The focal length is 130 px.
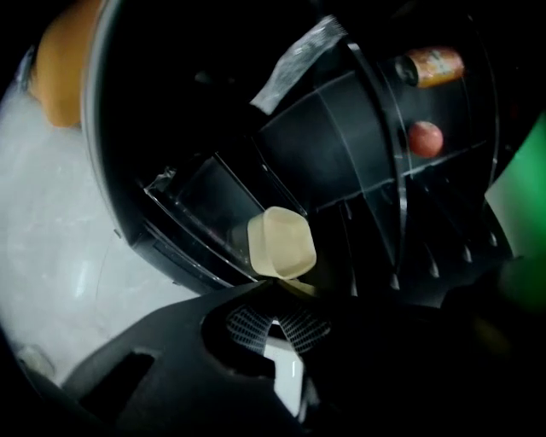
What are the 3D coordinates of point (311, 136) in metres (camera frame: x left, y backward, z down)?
(-0.088, -0.256, -0.184)

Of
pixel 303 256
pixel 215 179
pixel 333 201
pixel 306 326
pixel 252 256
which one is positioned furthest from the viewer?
pixel 333 201

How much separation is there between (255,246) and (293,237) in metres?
0.13

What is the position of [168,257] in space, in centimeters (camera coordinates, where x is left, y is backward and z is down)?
(25.6, -25.8, 9.5)

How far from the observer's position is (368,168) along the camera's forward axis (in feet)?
0.86

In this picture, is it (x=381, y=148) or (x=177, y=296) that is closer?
(x=381, y=148)

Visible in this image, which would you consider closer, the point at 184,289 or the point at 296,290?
the point at 296,290

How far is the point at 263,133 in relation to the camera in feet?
0.91

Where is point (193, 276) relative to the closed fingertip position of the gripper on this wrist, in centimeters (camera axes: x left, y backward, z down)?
(21.7, -18.0, 10.0)

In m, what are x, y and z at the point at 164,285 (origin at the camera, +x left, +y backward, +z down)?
(0.288, -0.258, 0.178)

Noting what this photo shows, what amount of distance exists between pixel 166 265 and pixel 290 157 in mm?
408

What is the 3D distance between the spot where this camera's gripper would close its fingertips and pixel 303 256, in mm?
191

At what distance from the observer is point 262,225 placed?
0.609 ft

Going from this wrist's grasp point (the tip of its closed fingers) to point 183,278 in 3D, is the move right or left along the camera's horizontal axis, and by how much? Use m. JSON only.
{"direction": "left", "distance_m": 0.237}

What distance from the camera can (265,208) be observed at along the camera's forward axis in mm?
272

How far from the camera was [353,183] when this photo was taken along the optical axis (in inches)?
11.92

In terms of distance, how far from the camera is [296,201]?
391 millimetres

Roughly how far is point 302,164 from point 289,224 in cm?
15.6

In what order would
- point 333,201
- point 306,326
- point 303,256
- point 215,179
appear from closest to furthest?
point 306,326, point 215,179, point 303,256, point 333,201

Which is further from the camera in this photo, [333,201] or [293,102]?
[333,201]

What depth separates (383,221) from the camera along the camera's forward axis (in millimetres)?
229

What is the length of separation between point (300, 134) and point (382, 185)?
9.78 inches

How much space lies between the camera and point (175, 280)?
10.36 inches

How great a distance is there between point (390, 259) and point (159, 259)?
48.2 centimetres

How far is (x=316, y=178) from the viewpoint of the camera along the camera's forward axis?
0.33m

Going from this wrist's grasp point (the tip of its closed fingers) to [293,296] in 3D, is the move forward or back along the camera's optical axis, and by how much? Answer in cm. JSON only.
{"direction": "back", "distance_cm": 3.2}

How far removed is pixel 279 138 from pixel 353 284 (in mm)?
344
